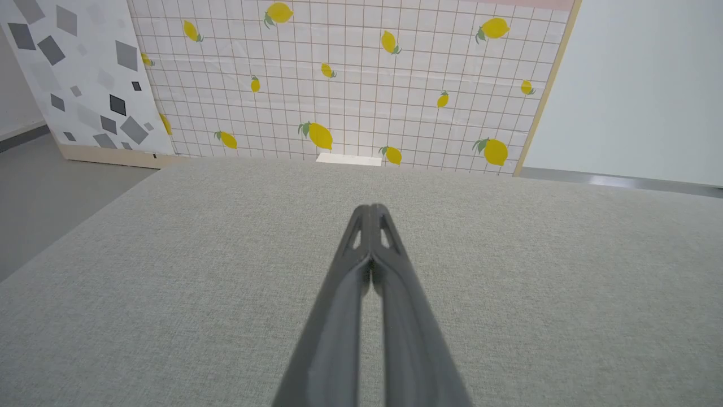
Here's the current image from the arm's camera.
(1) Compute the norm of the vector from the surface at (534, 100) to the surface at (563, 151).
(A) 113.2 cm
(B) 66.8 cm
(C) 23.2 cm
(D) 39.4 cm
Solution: (D)
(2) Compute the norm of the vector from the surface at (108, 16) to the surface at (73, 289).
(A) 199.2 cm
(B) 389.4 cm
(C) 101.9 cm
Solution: (C)
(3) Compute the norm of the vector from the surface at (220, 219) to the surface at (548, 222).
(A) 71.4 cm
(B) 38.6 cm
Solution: (B)
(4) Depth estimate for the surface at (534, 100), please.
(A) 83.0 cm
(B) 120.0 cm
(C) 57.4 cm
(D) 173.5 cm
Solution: (A)
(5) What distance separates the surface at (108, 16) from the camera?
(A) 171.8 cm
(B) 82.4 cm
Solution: (B)
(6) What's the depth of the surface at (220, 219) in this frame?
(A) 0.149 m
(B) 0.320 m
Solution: (B)
